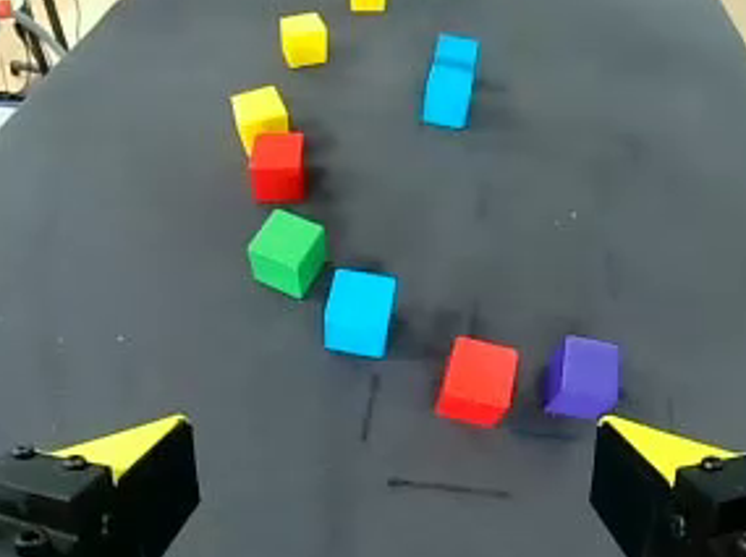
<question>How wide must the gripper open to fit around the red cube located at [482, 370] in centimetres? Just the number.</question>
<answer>3.2</answer>
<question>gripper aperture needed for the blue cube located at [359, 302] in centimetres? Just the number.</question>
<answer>2.9</answer>
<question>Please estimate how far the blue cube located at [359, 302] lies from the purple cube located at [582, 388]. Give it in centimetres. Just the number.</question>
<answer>11.1</answer>
